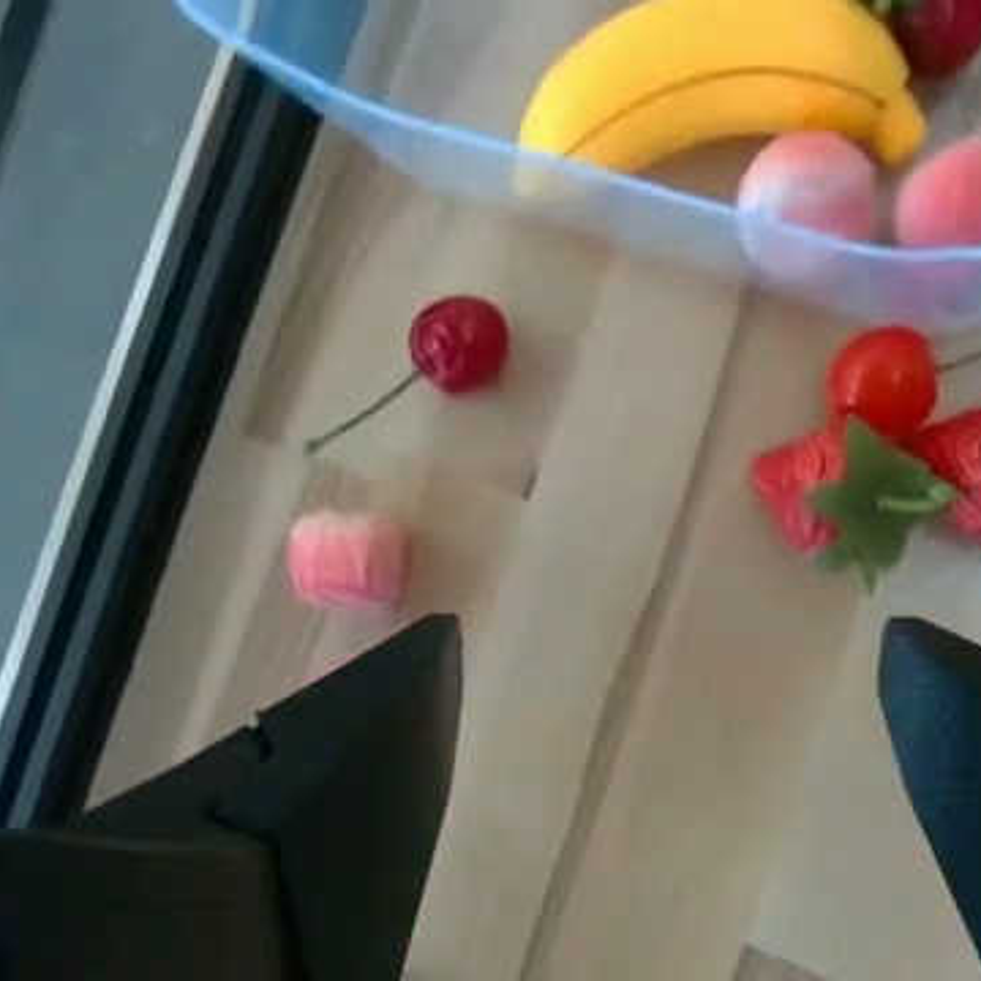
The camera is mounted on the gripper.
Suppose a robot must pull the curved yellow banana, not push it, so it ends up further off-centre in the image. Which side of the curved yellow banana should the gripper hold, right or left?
right
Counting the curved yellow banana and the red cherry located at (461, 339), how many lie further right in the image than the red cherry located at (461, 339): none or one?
one
